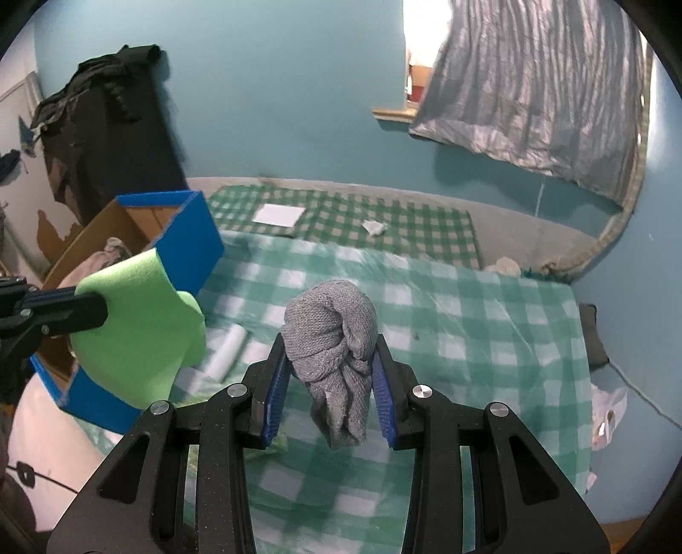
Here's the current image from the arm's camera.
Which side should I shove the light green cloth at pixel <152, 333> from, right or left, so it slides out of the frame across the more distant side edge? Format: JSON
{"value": "left"}
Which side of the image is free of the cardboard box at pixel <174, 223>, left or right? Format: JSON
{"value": "right"}
